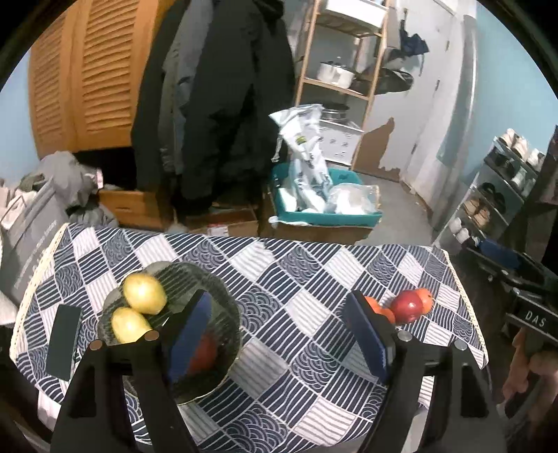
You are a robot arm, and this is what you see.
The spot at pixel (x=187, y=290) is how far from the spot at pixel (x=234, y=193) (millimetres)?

My estimate is 554 millimetres.

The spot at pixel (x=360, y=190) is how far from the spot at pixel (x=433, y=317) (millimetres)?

My estimate is 448 millimetres.

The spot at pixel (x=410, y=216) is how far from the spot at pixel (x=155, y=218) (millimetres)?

My estimate is 1675 millimetres.

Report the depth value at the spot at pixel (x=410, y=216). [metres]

It's about 1.426 metres away.

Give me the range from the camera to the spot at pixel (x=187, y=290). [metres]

Its depth is about 0.357 metres.

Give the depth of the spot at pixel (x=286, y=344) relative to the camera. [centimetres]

The spot at pixel (x=286, y=344) sits about 30.5 centimetres away.

